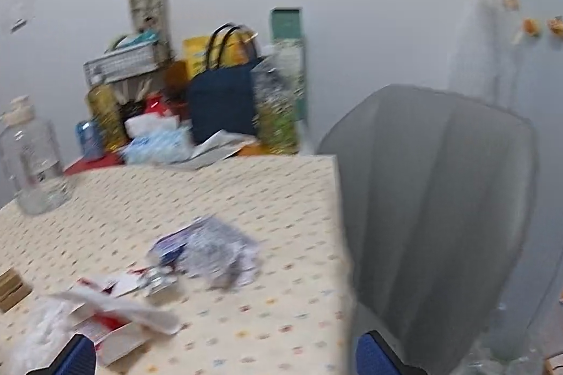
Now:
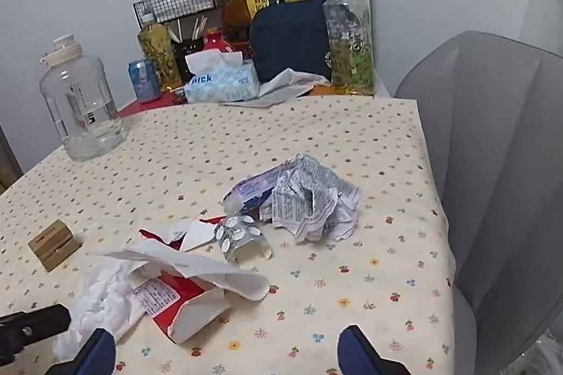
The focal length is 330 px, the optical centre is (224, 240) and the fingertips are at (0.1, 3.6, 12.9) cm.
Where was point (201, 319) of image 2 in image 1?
[124, 348]
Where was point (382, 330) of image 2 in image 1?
[273, 354]
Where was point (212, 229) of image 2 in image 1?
[137, 278]
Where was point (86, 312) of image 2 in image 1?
[35, 344]
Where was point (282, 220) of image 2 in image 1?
[196, 270]
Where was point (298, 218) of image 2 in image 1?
[206, 268]
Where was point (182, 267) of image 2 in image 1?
[111, 308]
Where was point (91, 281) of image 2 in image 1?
[39, 319]
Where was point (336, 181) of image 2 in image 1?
[240, 236]
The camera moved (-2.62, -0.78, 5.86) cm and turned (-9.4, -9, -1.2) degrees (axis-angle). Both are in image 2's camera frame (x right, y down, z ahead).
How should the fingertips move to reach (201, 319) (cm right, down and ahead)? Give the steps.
In image 1: (124, 348)
Lens distortion: too large to triangulate
Depth by eye ≈ 20.0 cm
Right of the camera = (x - centre x) × depth / focal length = (201 - 224) × 20.0 / 330 = -1.4 cm
Down from the camera = (y - centre y) × depth / focal length = (319 - 240) × 20.0 / 330 = 4.8 cm
From the fingertips = (right, down, depth) - fingertips = (-1.4, 4.8, 20.0) - (0.1, 3.6, 12.9) = (-1.5, 1.2, 7.1) cm
Between the fingers? no
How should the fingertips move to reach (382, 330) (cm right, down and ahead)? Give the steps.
In image 1: (273, 354)
Lens distortion: too large to triangulate
Depth by eye ≈ 19.1 cm
Right of the camera ≈ 10.2 cm
Down from the camera ≈ 5.8 cm
From the fingertips = (right, down, depth) - fingertips = (10.2, 5.8, 19.1) - (0.1, 3.6, 12.9) = (10.1, 2.2, 6.2) cm
Between the fingers? no
